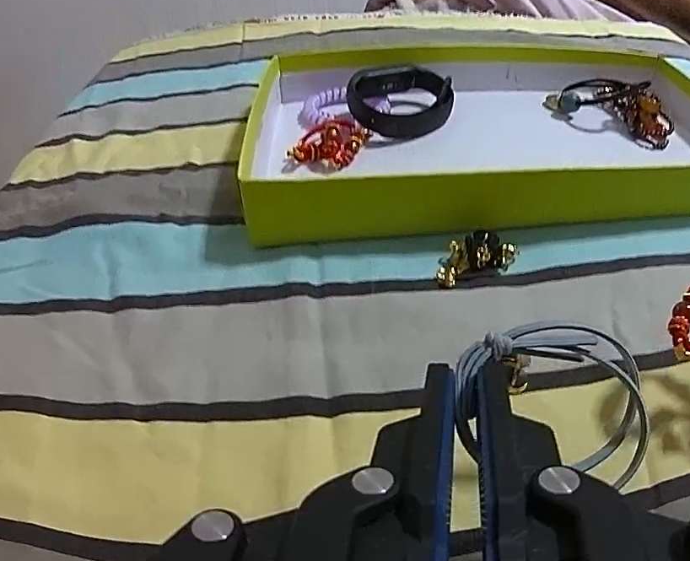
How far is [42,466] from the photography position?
0.510ft

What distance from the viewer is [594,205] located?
214 millimetres

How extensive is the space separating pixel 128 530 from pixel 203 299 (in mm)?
98

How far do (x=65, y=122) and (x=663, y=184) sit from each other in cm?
39.8

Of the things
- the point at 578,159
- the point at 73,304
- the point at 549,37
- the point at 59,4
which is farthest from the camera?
the point at 59,4

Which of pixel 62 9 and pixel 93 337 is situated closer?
pixel 93 337

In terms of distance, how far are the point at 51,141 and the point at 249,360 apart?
256mm

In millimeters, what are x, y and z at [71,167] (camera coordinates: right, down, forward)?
(-177, -66, 291)

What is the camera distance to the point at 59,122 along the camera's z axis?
0.345 m

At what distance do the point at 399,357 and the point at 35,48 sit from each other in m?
1.260

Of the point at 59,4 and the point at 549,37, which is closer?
the point at 549,37

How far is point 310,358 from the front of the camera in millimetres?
185

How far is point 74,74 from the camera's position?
1090 mm

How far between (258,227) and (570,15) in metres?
0.546

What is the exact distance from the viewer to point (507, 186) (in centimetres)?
20.5

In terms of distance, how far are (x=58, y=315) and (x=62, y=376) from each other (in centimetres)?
3.5

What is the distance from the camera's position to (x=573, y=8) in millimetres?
544

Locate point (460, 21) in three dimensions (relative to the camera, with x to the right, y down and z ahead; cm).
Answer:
(9.9, -24.1, 43.1)

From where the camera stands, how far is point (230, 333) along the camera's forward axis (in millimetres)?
196

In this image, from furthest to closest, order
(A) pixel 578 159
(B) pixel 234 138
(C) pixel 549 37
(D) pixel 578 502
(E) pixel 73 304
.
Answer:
(C) pixel 549 37
(B) pixel 234 138
(A) pixel 578 159
(E) pixel 73 304
(D) pixel 578 502

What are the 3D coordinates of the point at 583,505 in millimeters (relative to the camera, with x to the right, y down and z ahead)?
(34, 35, 67)

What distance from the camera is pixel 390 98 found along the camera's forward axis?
318 mm

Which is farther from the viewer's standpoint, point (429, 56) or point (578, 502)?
point (429, 56)
